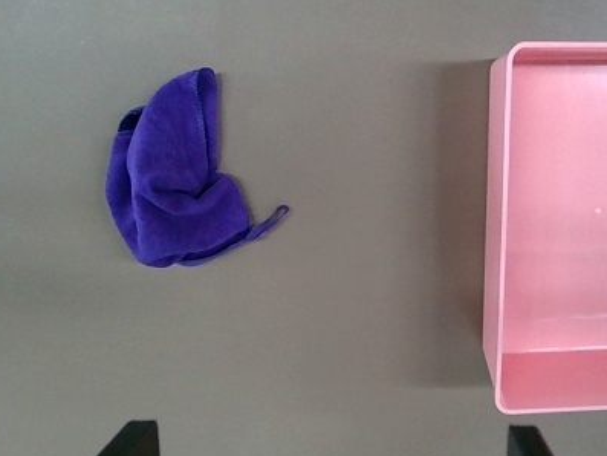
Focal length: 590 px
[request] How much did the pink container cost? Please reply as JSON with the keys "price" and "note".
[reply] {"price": null, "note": "The photo doesn't show what the container cost, so I can't tell."}
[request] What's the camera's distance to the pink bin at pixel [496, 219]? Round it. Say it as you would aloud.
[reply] Fifty centimetres.
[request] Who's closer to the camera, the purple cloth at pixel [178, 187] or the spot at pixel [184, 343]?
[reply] The purple cloth at pixel [178, 187].
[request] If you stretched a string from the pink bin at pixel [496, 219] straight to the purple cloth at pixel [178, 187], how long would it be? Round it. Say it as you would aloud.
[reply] Twenty-eight centimetres.
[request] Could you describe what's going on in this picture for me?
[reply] A crumpled purple-blue cloth with a small loop lies on a plain grey surface. On the right is part of a pink rectangular container, cut off by the edge of the photo. Two dark gripper tips show at the bottom.
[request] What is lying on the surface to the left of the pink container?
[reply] A crumpled purple-blue cloth
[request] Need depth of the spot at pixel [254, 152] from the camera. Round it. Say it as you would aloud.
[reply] Fifty-seven centimetres.
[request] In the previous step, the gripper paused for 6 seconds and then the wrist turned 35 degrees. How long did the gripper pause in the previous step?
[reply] The gripper paused for 6 seconds.
